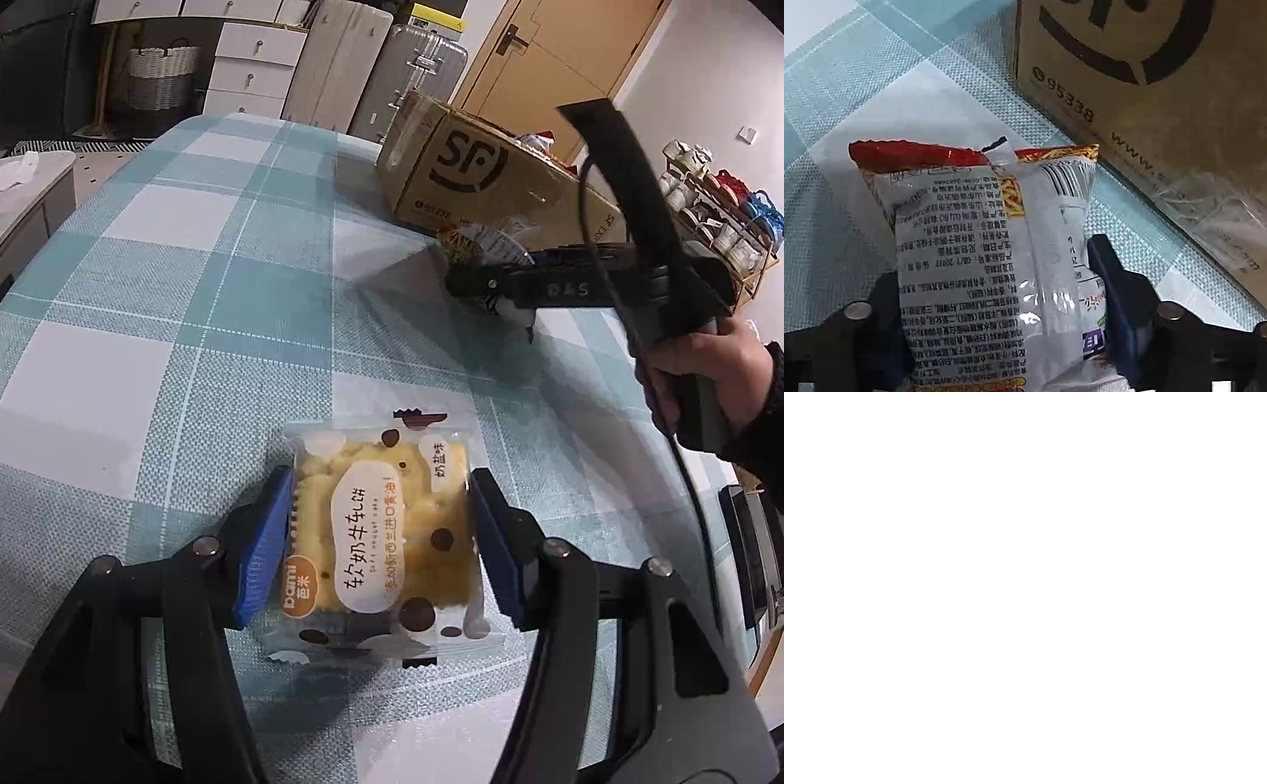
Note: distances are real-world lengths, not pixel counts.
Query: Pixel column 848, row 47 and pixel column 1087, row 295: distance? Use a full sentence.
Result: The Euclidean distance from pixel column 848, row 47 to pixel column 1087, row 295 measures 18.9 cm.
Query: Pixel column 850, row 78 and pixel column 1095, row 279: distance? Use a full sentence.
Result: The Euclidean distance from pixel column 850, row 78 to pixel column 1095, row 279 measures 16.2 cm.
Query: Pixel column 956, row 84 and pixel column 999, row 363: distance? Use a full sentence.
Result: The Euclidean distance from pixel column 956, row 84 to pixel column 999, row 363 measures 13.5 cm.
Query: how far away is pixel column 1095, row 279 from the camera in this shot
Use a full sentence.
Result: Seen from the camera, pixel column 1095, row 279 lies at a depth of 9.7 cm.
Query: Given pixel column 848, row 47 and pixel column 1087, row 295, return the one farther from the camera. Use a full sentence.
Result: Of pixel column 848, row 47 and pixel column 1087, row 295, the one sitting further away is pixel column 848, row 47.
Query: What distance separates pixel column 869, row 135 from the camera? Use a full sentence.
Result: In camera coordinates, pixel column 869, row 135 has a depth of 15.9 cm.
